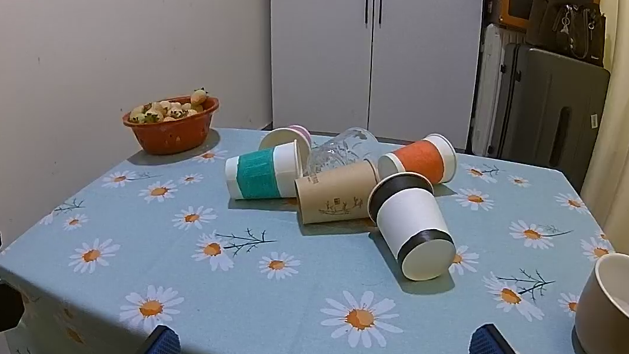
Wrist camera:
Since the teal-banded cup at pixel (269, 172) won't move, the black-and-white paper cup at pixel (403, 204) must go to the left in the image to meet it.
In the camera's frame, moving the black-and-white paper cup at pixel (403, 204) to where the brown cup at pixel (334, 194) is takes 63 mm to the left, 14 mm up and 46 mm forward.
